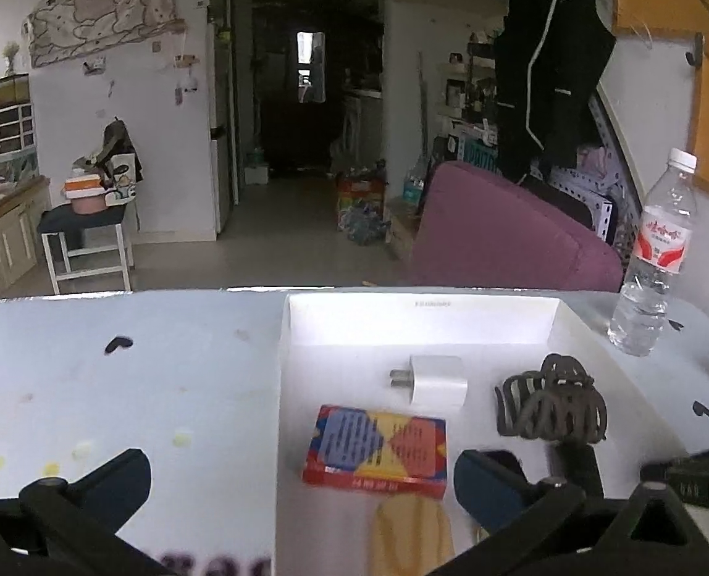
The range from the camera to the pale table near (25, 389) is 33 cm.
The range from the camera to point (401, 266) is 251 cm.
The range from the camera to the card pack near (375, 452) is 28 cm.
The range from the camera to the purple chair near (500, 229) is 97 cm.
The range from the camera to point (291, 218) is 316 cm.
